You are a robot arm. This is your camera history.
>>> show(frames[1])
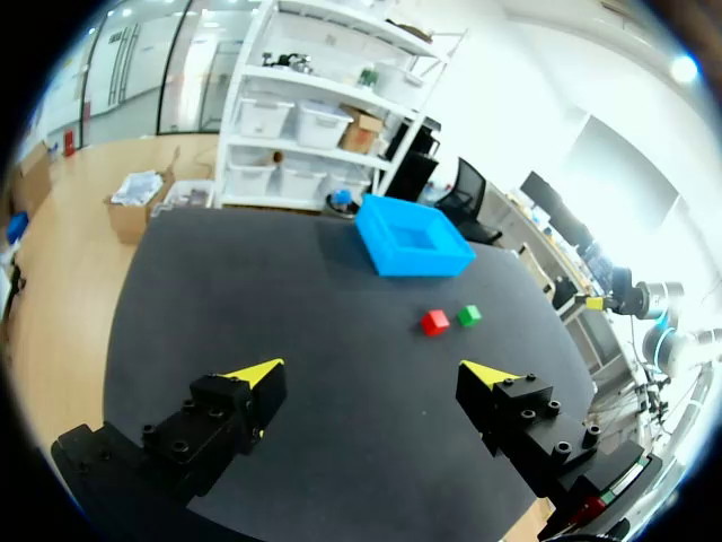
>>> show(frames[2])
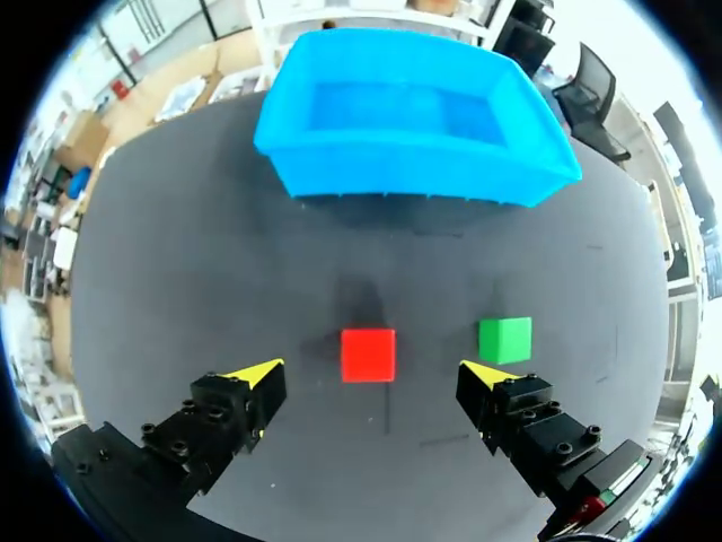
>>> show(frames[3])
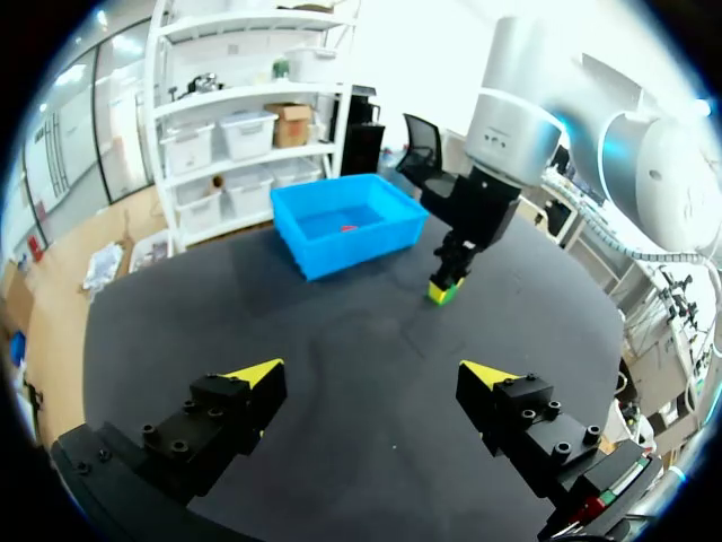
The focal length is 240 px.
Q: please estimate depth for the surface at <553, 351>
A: It's 0.312 meters away.
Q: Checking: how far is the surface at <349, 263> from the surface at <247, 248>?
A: Just about 0.175 meters.
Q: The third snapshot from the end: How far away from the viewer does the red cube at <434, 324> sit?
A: Close to 0.363 meters.
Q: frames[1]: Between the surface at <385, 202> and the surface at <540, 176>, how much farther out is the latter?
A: Depth difference is 1.937 meters.
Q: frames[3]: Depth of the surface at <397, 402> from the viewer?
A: The surface at <397, 402> sits about 0.233 meters away.
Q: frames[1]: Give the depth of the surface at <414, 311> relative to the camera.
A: It's 0.403 meters away.
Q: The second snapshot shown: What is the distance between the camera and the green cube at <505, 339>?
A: Roughly 0.136 meters from the viewpoint.
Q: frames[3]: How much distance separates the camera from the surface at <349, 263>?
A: I'd estimate 0.363 meters.
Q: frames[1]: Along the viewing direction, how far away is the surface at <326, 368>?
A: That's 0.265 meters.
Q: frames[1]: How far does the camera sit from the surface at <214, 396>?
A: It's about 0.060 meters away.
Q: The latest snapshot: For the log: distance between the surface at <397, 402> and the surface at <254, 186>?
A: They're about 1.403 meters apart.
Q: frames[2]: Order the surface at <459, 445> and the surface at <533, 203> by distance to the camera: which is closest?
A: The surface at <459, 445>, it seems.
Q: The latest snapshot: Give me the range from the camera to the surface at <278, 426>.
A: 0.191 meters, roughly.
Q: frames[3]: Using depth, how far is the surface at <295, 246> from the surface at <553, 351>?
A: Estimated: 0.462 meters.
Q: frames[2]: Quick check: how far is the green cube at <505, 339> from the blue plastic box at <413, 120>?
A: About 0.206 meters apart.
